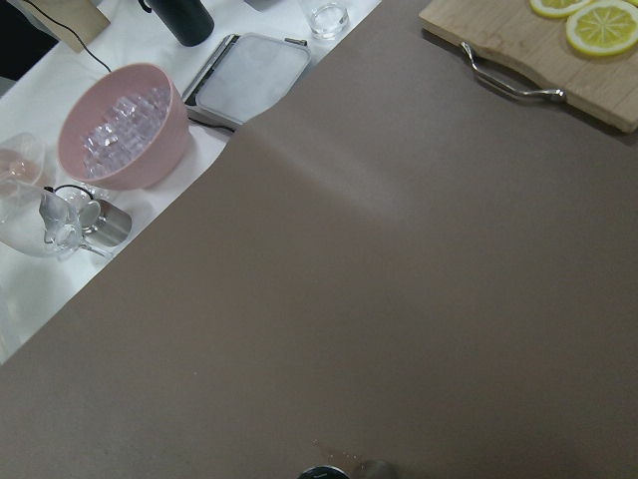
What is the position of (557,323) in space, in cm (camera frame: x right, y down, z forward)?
(17.6, 6.0, 34.2)

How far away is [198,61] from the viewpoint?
30.75 inches

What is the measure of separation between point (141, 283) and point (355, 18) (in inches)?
18.75

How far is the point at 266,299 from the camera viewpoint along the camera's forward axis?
17.24 inches

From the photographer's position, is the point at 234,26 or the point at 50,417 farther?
the point at 234,26

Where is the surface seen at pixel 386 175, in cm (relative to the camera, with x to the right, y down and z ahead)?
(6.4, -6.4, 44.2)

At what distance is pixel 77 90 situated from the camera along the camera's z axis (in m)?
0.878

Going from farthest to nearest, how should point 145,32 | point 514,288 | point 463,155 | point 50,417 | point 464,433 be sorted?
point 145,32 > point 50,417 > point 463,155 > point 514,288 > point 464,433

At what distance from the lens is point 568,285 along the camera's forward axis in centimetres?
34.9

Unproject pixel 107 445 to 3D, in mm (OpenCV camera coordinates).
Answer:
(-202, 194, 440)

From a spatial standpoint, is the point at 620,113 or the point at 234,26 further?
the point at 234,26

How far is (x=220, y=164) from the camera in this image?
523 millimetres

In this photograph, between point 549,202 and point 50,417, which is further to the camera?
point 50,417

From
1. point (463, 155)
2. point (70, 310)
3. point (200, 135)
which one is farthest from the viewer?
point (200, 135)

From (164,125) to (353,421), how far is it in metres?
0.434

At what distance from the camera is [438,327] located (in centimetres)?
37.2

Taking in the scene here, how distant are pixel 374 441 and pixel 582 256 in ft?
0.699

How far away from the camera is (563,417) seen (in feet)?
1.046

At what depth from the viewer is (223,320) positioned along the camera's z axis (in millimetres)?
446

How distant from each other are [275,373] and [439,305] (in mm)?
153

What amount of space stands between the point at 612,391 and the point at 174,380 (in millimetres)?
361

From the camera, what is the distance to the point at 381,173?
0.445m

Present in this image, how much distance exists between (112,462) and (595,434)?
0.405m
